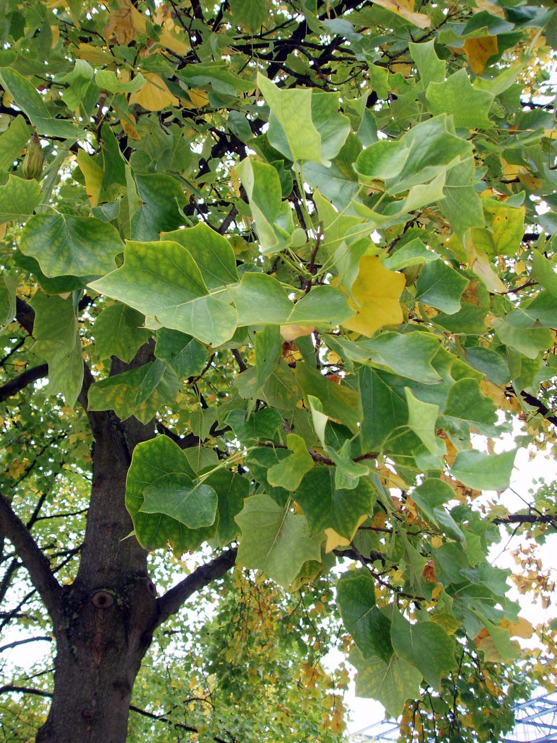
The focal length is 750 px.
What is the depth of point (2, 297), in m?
1.131
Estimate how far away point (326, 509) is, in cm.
95.5
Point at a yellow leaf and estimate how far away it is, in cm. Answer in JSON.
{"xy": [375, 297], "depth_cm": 79.8}
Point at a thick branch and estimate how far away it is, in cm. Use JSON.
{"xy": [195, 584], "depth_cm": 254.5}
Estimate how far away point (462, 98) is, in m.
0.896
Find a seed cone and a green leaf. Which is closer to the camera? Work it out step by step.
Seed cone: at (32, 159), depth ≈ 110.7 cm
Green leaf: at (169, 291), depth ≈ 74.2 cm
Comparison: 74.2 < 110.7
Closer to the camera: green leaf
